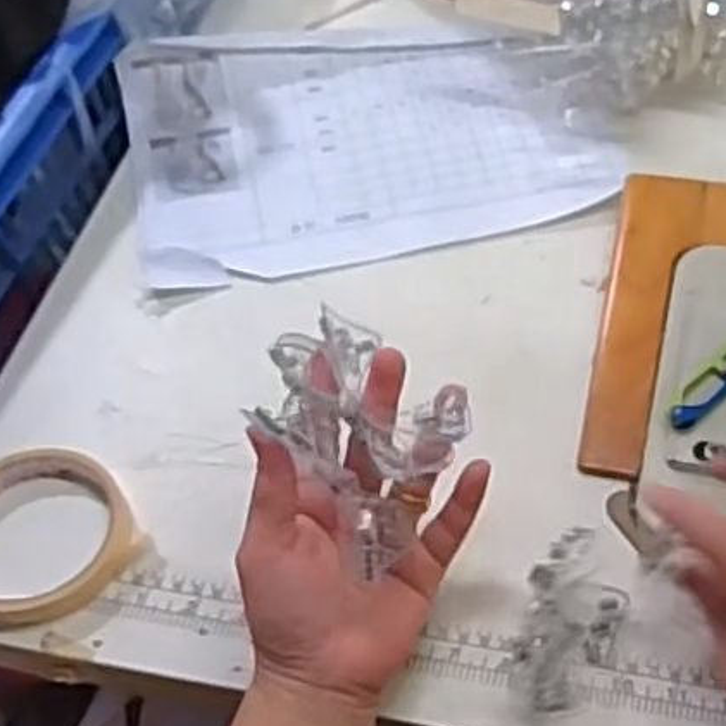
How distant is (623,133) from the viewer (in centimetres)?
66.3

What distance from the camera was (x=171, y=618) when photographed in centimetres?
50.3

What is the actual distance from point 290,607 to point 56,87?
0.365m

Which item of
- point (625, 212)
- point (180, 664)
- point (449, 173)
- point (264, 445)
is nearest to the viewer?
point (264, 445)

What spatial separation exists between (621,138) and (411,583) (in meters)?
0.346

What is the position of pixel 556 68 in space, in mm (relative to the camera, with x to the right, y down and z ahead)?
(129, -191, 696)

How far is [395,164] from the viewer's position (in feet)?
2.188

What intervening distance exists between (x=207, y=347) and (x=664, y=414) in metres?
0.254

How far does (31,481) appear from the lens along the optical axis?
1.822ft

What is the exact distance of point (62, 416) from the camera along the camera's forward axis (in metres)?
0.587

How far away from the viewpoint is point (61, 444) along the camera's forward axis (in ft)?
1.882

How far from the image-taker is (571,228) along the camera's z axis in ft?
2.041

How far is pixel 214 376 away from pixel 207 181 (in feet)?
0.465

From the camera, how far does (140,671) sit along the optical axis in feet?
1.625

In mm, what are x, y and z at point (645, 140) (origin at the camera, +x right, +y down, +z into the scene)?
(180, -140, 657)

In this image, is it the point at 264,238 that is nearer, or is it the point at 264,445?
the point at 264,445

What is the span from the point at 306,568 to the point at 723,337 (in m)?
0.255

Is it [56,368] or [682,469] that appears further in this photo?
[56,368]

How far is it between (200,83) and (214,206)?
10.0cm

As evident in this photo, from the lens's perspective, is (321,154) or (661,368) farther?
(321,154)

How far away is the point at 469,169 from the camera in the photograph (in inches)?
25.93

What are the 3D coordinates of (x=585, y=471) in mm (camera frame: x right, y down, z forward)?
(114, 55, 521)

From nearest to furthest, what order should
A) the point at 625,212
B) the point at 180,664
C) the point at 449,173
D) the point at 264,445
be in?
1. the point at 264,445
2. the point at 180,664
3. the point at 625,212
4. the point at 449,173
